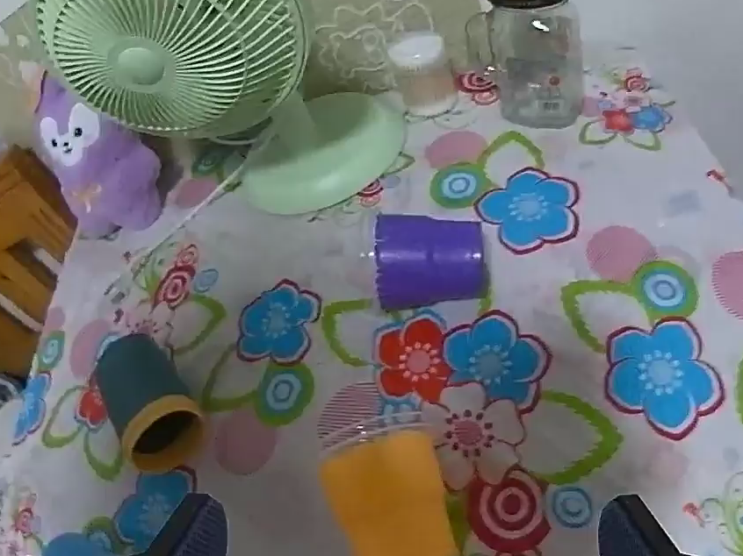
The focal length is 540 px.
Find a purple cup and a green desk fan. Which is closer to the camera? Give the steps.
Purple cup: pixel (427, 261), depth ≈ 35.0 cm
Green desk fan: pixel (169, 8), depth ≈ 25.5 cm
Compare the depths: 25.5 < 35.0
Closer: green desk fan
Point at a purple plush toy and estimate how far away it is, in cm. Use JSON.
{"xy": [105, 170], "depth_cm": 48.7}
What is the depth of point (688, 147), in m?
0.413
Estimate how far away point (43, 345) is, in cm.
50.6
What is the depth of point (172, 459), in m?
0.384
